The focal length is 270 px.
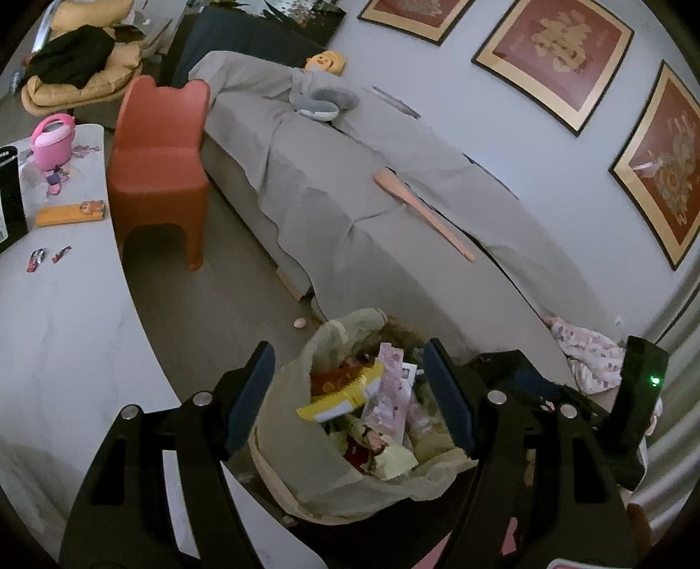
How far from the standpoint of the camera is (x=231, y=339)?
73.7 cm

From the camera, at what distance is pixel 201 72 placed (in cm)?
91.1

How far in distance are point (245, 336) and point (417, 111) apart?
1.419m

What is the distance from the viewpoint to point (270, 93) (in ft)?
3.913

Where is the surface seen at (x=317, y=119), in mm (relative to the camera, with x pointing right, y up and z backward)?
(-142, 757, -1108)

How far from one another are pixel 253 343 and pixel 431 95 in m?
1.499

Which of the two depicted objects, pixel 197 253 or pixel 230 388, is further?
pixel 197 253

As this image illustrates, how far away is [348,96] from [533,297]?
1318mm

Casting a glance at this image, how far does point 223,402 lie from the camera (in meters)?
0.074

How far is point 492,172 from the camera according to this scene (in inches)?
44.93

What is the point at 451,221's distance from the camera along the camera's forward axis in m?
1.093

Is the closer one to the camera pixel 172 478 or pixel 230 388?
pixel 230 388

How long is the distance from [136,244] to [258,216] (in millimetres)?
482

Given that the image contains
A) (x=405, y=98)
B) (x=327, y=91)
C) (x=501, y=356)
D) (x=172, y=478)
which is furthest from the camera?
(x=405, y=98)

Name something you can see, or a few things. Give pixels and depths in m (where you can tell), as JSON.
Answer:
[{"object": "orange case", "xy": [69, 212]}, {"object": "tabletop", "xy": [65, 328]}, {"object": "pink toy pot", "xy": [52, 139]}, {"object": "long pink shoehorn-like stick", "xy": [423, 210], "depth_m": 0.901}, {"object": "bed", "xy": [394, 244], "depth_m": 0.687}, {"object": "trash bag", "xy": [280, 438], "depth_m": 0.213}]

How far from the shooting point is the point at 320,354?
263 mm

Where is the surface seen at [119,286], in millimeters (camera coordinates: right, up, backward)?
(-308, -10, -264)

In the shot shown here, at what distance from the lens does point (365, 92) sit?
46.45 inches
